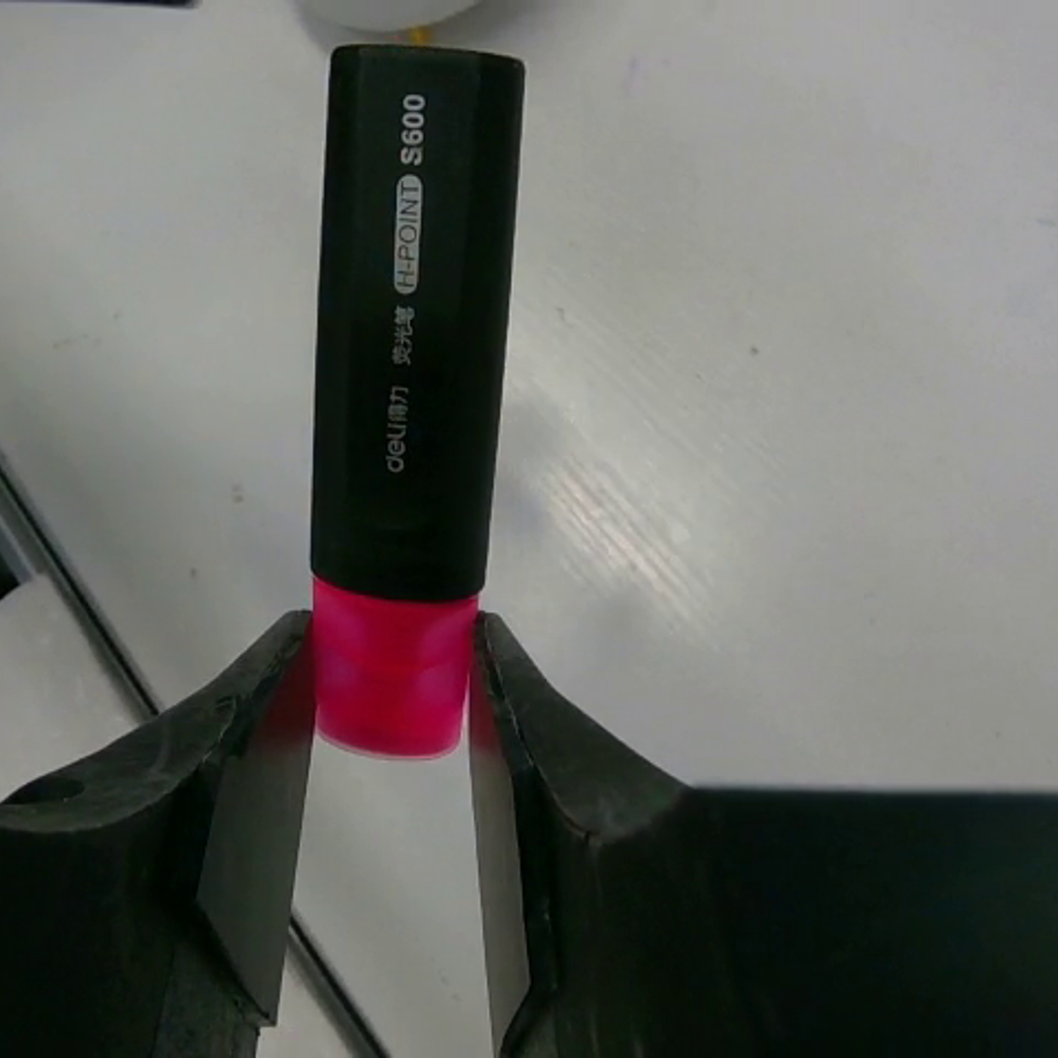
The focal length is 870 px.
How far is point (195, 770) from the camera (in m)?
0.08
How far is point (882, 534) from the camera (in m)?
0.31
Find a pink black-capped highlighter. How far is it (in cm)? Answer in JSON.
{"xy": [422, 120], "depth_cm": 10.5}
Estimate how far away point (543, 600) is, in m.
0.34
